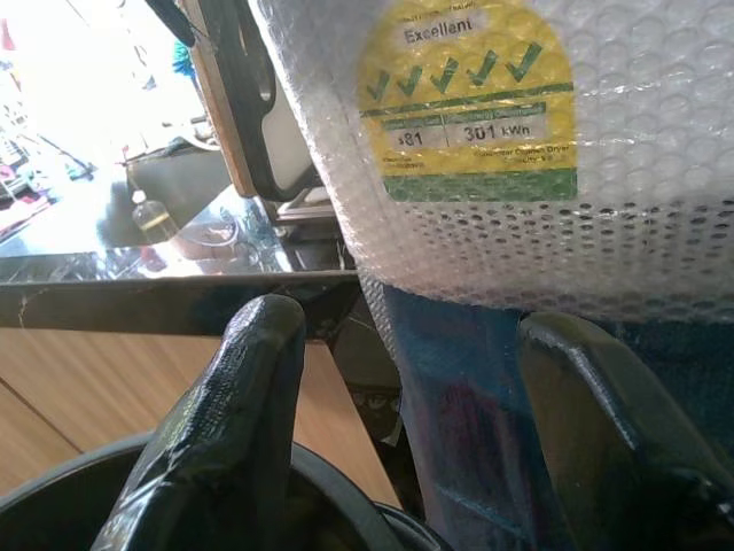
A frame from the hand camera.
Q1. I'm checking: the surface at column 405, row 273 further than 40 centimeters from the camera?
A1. no

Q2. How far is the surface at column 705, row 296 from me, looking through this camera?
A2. 18.8 centimeters

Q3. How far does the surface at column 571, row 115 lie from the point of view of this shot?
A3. 15.6 centimeters

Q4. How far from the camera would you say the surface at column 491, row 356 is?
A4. 26.9 centimeters

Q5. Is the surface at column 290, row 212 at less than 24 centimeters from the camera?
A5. no

